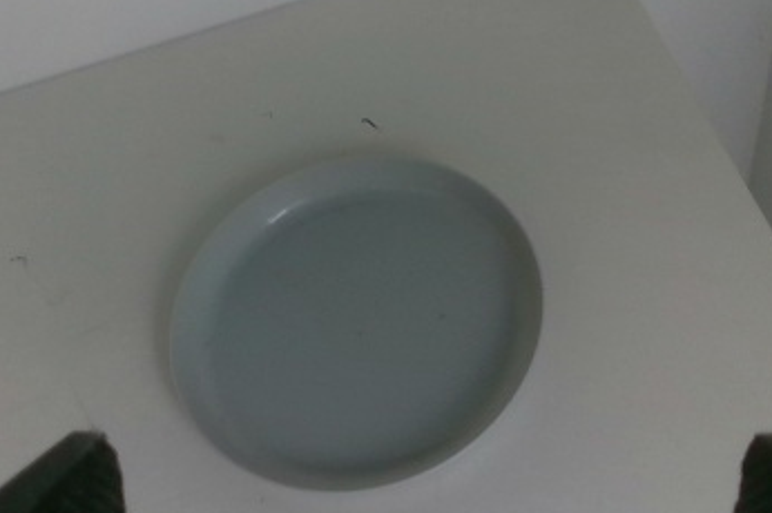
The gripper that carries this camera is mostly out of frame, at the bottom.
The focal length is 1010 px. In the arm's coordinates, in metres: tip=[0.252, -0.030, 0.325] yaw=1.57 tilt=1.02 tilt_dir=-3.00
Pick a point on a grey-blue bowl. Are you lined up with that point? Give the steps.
Grey-blue bowl: at (358, 317)
Where the gripper would land if lowered vertically: below the image
Offset right in the image ≈ -0.082 m
Offset up in the image ≈ 0.227 m
Image right, in the arm's axes = (cos(yaw), sin(yaw)) = (cos(1.57), sin(1.57)) = (0.001, 1.000)
Image up, in the arm's axes = (-sin(yaw), cos(yaw)) = (-1.000, 0.001)
Move = offset right · image right + offset up · image up = -0.082 · (0.001, 1.000) + 0.227 · (-1.000, 0.001) = (-0.227, -0.082) m
Goal = tip + move = (0.252, -0.030) + (-0.227, -0.082) = (0.025, -0.112) m
Length of the move = √((-0.227)² + (-0.082)²) = 0.241 m
Lined up (within 0.02 m)? 0.241 ≥ 0.02, so no
